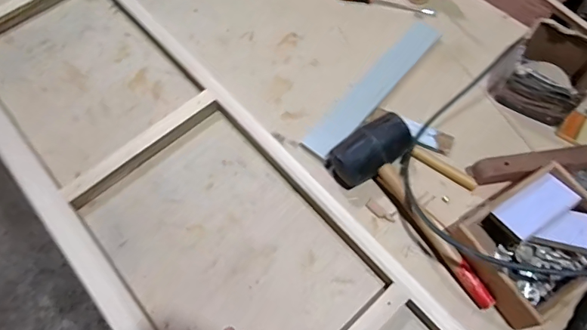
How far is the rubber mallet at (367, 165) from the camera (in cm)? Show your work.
Endpoints: (335, 145), (493, 304)
Physical span ~ 37.4 cm
Span in the image = sqrt((493 - 335)**2 + (304 - 145)**2) = 224 px
Focal length ~ 430 px
Depth = focal length * physical span / span in the image = 430 * 37.4 / 224 = 71.8 cm
